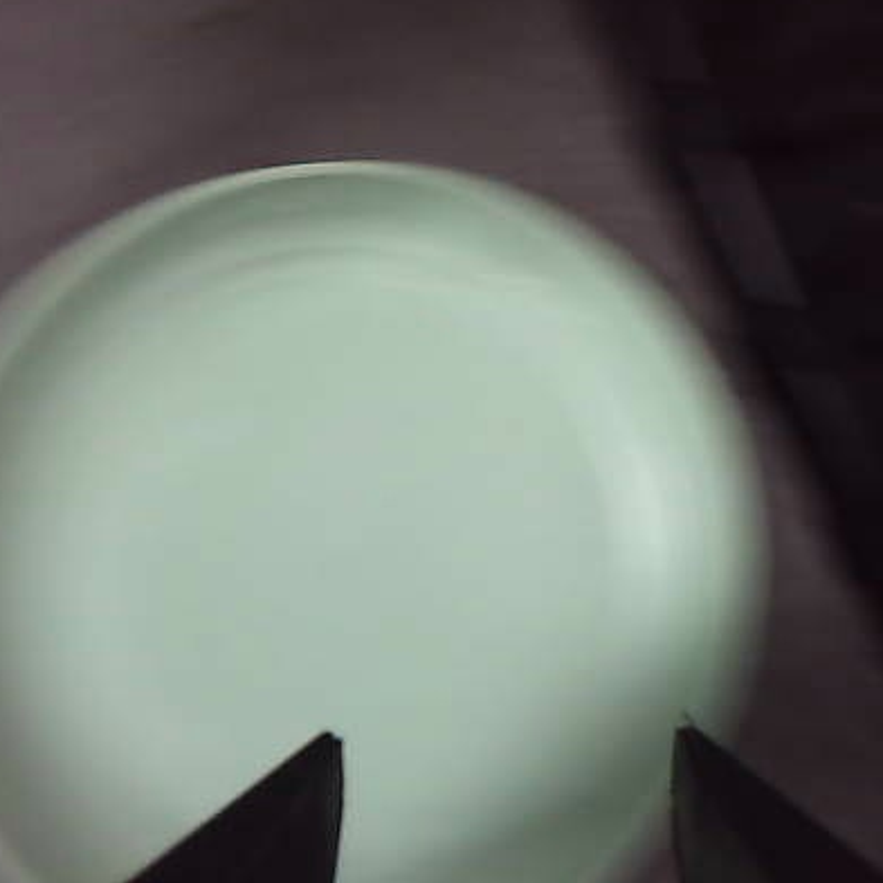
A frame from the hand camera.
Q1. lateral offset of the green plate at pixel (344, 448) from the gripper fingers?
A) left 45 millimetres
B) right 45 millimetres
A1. A) left 45 millimetres

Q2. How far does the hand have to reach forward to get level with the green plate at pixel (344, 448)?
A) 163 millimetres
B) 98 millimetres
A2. A) 163 millimetres

